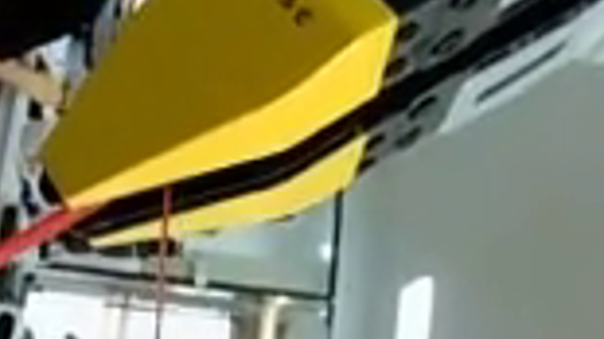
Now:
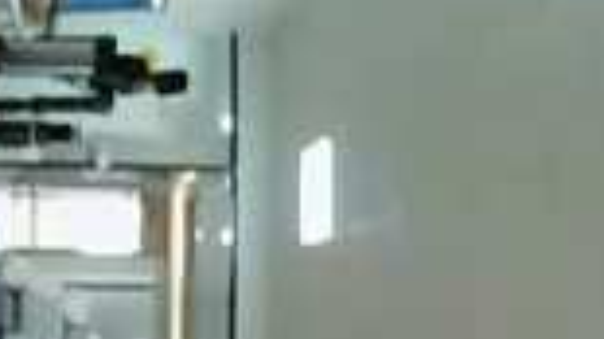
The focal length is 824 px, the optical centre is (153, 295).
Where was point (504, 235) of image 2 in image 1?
out of view
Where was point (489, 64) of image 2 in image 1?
[600, 214]
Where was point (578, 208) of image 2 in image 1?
out of view
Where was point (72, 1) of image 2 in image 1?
hidden
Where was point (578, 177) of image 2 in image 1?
out of view
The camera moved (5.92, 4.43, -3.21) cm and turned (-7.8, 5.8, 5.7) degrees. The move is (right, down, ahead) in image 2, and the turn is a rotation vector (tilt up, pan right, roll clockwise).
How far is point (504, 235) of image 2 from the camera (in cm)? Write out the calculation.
In image 1: out of view, so can't triangulate
Depth ≈ 263.6 cm
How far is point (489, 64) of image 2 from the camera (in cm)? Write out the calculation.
In image 1: (600, 214)
Lens distortion: too large to triangulate
Depth ≈ 273.1 cm
